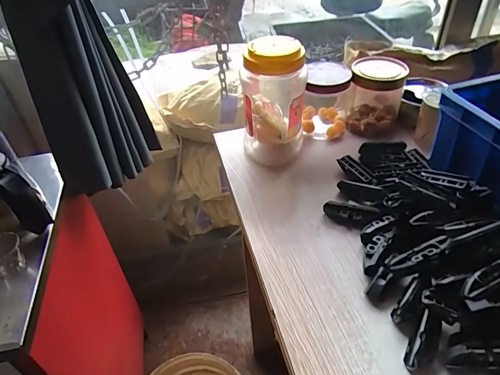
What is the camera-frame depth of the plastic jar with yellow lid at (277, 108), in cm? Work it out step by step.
Opposite edges: (272, 35), (272, 165)
Actual size across the line of sight ≈ 19.8 cm
Size in pixels = 165 − 35 = 130 px
Focal length ≈ 370 px
Distance from the camera = focal length × actual size ÷ size in pixels = 370 × 19.8 ÷ 130 = 56.4 cm
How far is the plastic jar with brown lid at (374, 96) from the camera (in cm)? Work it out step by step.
Opposite edges: (378, 55), (378, 135)
Actual size across the line of sight ≈ 13.1 cm
Size in pixels = 135 − 55 = 80 px
Distance from the camera = focal length × actual size ÷ size in pixels = 370 × 13.1 ÷ 80 = 60.6 cm
